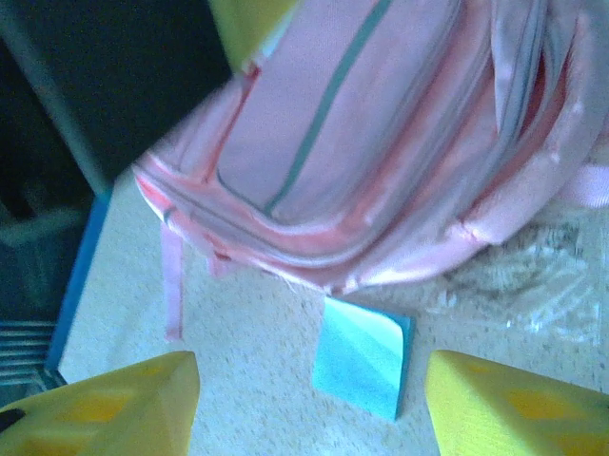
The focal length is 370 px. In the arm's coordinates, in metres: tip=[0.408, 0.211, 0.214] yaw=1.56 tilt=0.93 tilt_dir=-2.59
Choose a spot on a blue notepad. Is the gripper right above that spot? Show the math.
Blue notepad: at (362, 356)
Spot straight below the gripper: (486, 351)
Offset right in the image ≈ -0.090 m
Offset up in the image ≈ -0.004 m
Image right, in the arm's axes = (cos(yaw), sin(yaw)) = (cos(1.56), sin(1.56)) = (0.011, 1.000)
Image up, in the arm's axes = (-sin(yaw), cos(yaw)) = (-1.000, 0.011)
Move = offset right × image right + offset up × image up = -0.090 × (0.011, 1.000) + (-0.004) × (-1.000, 0.011) = (0.003, -0.090) m
Goal = tip + move = (0.408, 0.211) + (0.003, -0.090) = (0.411, 0.121) m
Distance to move = √(0.003² + (-0.090)²) = 0.090 m
Lined up (within 0.02 m)? 0.090 ≥ 0.02, so no
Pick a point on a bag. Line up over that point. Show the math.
Bag: at (381, 142)
Spot straight below the gripper: (486, 351)
Offset right in the image ≈ -0.030 m
Offset up in the image ≈ 0.133 m
Image right, in the arm's axes = (cos(yaw), sin(yaw)) = (cos(1.56), sin(1.56)) = (0.011, 1.000)
Image up, in the arm's axes = (-sin(yaw), cos(yaw)) = (-1.000, 0.011)
Move = offset right × image right + offset up × image up = -0.030 × (0.011, 1.000) + 0.133 × (-1.000, 0.011) = (-0.133, -0.029) m
Goal = tip + move = (0.408, 0.211) + (-0.133, -0.029) = (0.275, 0.182) m
Distance to move = √((-0.133)² + (-0.029)²) = 0.136 m
Lined up to begin with (within 0.02 m)? 0.136 ≥ 0.02, so no
